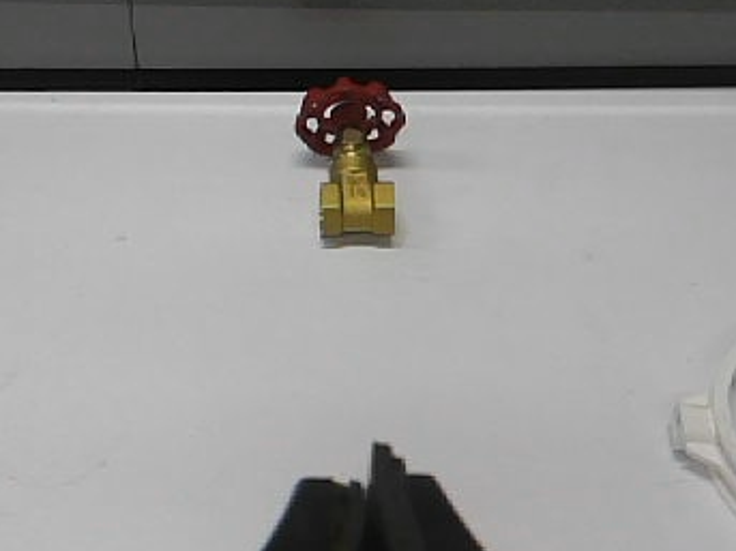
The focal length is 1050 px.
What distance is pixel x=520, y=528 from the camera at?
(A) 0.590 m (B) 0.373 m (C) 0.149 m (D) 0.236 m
B
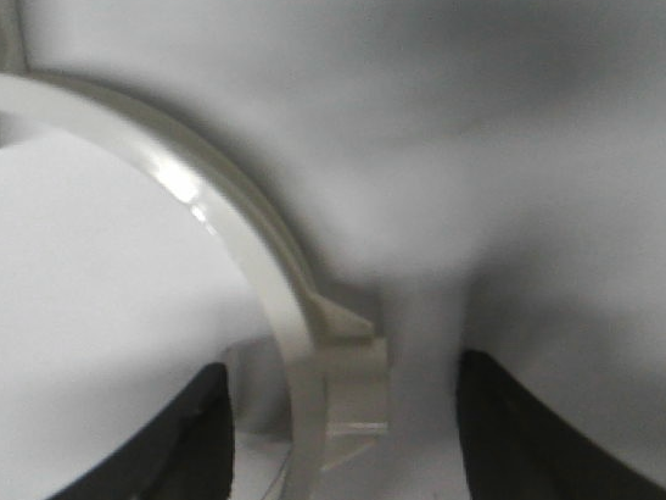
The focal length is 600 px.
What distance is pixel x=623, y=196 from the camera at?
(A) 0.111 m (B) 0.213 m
A
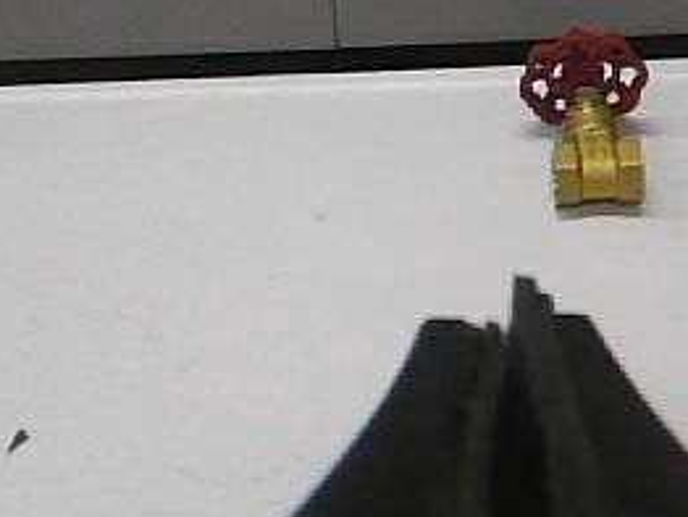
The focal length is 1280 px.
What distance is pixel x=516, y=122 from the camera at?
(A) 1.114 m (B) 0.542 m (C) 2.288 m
B
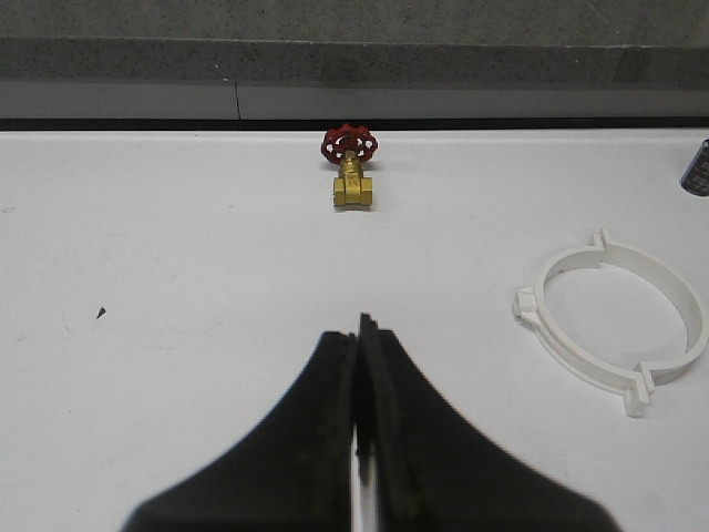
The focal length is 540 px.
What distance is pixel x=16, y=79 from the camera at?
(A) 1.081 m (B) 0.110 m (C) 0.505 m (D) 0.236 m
C
